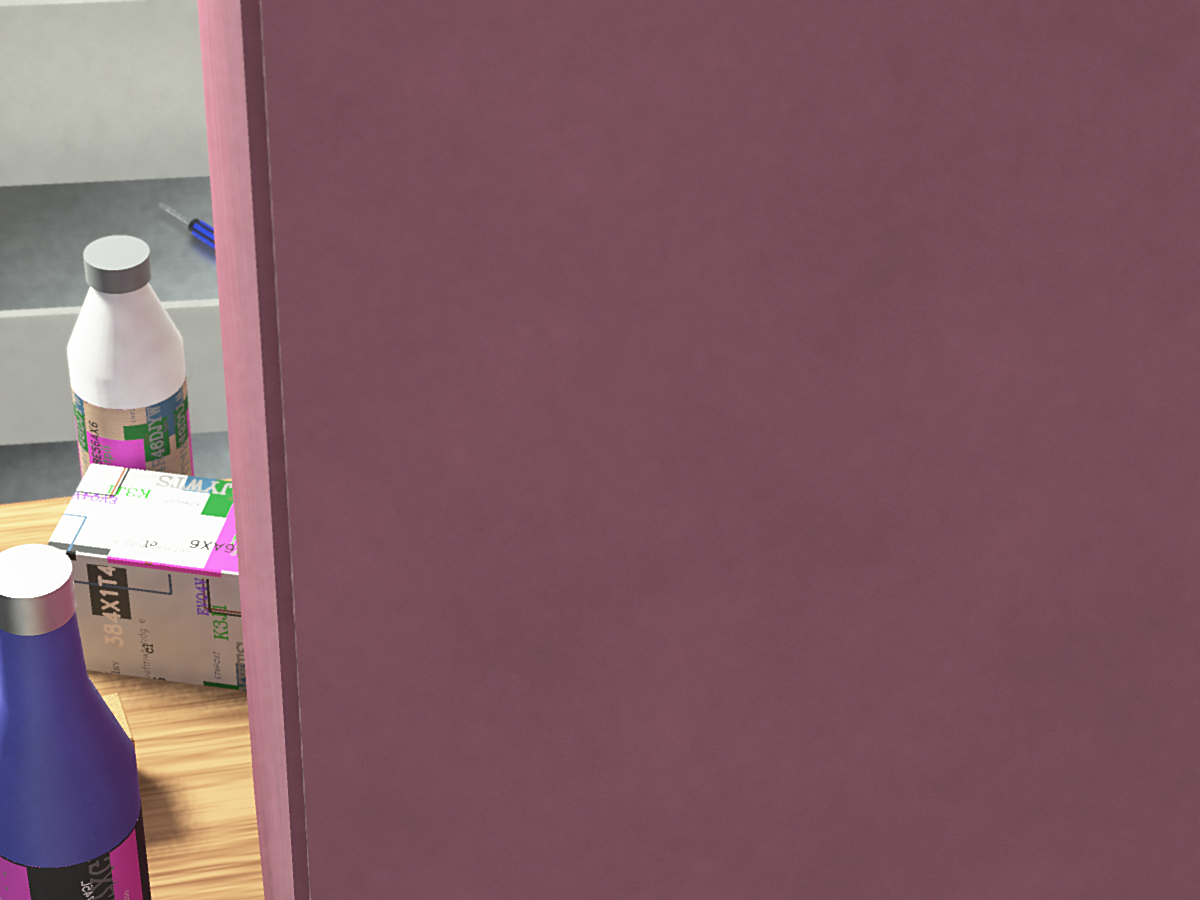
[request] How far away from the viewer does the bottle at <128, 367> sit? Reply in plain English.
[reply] It's 119.0 centimeters away.
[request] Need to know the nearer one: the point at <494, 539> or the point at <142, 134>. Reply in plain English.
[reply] The point at <494, 539>, I think.
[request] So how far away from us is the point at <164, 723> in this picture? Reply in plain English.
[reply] Maybe 117.9 centimeters.
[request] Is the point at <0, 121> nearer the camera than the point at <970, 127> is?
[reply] No.
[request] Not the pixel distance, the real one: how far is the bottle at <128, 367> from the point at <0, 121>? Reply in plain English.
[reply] ~200.5 centimeters
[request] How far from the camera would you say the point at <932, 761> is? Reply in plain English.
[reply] Roughly 60.3 centimeters.
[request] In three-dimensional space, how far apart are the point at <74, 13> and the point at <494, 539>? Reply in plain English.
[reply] They're about 292.3 centimeters apart.
